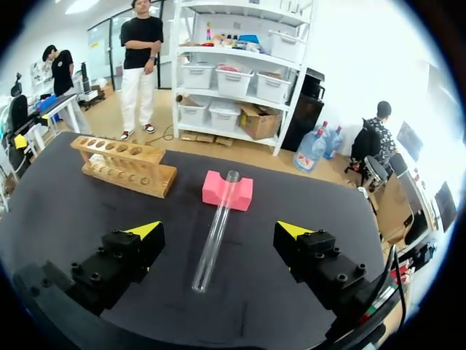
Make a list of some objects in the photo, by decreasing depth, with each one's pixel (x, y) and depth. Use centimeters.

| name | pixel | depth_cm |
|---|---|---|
| white metal shelf | [238, 133] | 155.6 |
| blue water bottle | [334, 141] | 154.9 |
| white storage bin | [192, 115] | 150.0 |
| white storage bin | [224, 114] | 142.7 |
| cardboard box | [260, 122] | 137.3 |
| blue water bottle | [312, 148] | 130.2 |
| white metal shelf | [212, 92] | 126.4 |
| white storage bin | [199, 75] | 117.4 |
| white storage bin | [269, 88] | 114.7 |
| white storage bin | [232, 84] | 111.4 |
| white metal shelf | [244, 53] | 99.2 |
| wooden test tube rack | [136, 168] | 26.8 |
| pink foam block | [212, 189] | 24.1 |
| glass test tube | [205, 267] | 18.3 |

